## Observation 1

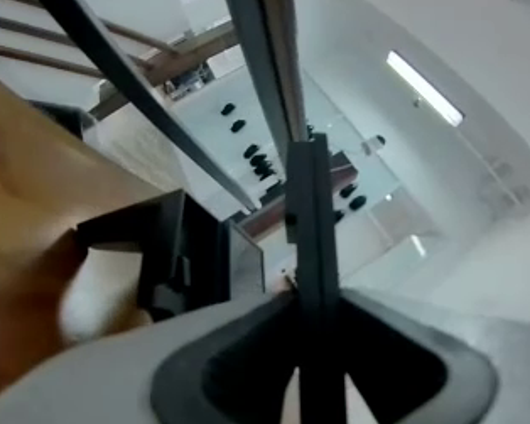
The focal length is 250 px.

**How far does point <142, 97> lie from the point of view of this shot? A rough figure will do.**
0.3 m

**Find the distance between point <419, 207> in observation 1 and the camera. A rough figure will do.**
3.2 m

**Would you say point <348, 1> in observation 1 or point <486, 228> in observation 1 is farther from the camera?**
point <486, 228> in observation 1

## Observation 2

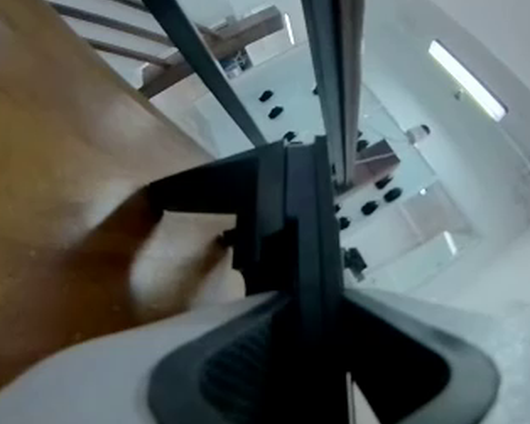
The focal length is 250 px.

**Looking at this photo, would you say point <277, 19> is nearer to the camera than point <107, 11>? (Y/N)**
N

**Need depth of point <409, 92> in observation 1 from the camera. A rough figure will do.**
3.2 m

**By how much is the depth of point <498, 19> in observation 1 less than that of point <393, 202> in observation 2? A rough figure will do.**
1.9 m

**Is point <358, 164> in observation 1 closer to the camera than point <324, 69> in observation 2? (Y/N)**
N

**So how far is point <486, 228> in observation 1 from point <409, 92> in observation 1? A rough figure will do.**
2.4 m

